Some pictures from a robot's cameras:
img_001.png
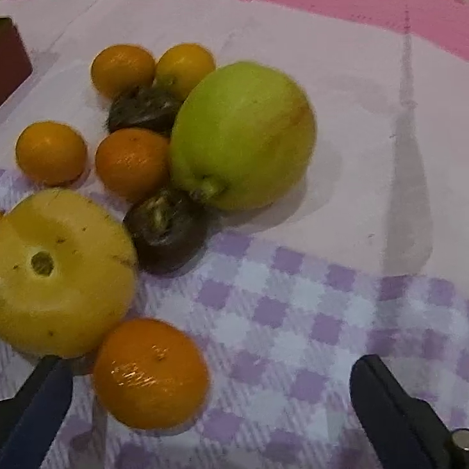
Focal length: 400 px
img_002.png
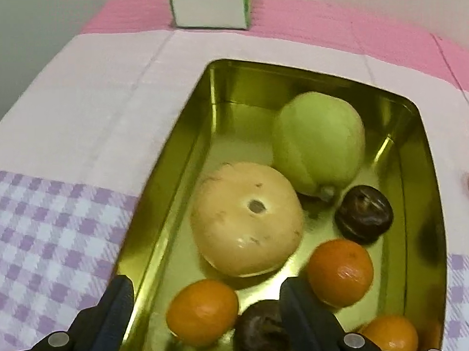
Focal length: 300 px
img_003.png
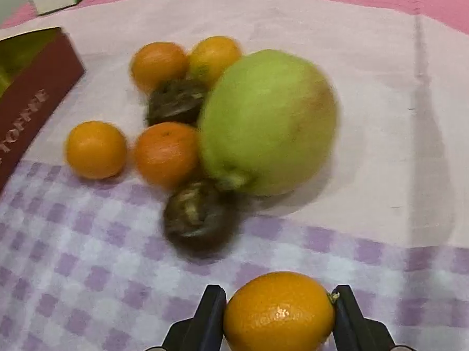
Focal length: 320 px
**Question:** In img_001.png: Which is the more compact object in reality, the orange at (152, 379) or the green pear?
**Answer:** the orange

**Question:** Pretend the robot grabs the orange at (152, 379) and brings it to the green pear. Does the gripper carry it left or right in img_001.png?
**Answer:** right

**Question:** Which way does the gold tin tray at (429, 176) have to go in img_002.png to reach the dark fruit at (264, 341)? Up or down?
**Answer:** down

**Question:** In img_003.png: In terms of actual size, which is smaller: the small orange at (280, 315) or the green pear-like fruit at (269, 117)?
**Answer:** the small orange

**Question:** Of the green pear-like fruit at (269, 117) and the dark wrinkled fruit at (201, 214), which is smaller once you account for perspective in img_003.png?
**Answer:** the dark wrinkled fruit

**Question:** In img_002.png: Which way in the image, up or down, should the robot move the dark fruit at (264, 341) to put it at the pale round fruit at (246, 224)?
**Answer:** up

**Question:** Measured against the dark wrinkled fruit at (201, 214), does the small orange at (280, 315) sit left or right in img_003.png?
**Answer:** right

